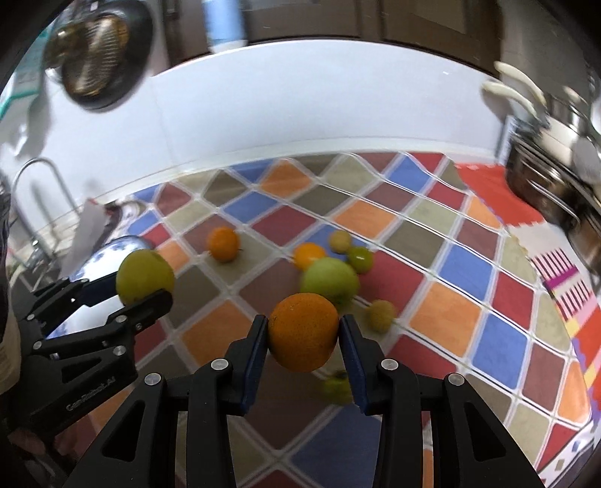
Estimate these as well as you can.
Operator: Please report the distance between the lens and the point at 450,176. Use cm.
Robot: The depth is 35.7 centimetres.
Operator: Find the depth of the point at 387,182. Use cm.
Robot: The point at 387,182 sits about 36.3 centimetres away.
Operator: the depth at the point at 435,137, in cm?
Robot: The depth is 37.0 centimetres.
Operator: Could you estimate how far the point at 286,294 is from the camera, in cm?
Robot: It's 22.6 centimetres away.
Operator: How far do you reckon the point at 450,176 is from the point at 480,334, in cm?
Robot: Approximately 31.4 centimetres.
Operator: What's the spatial distance between the point at 387,182 and the point at 435,137, in cm?
Robot: Approximately 17.2 centimetres.
Operator: What's the camera's distance to the point at 330,318, in cm?
Robot: It's 10.7 centimetres away.
Operator: Now determine: the point at 197,169 or the point at 480,334, which is farther from the camera?
Robot: The point at 197,169 sits farther back.
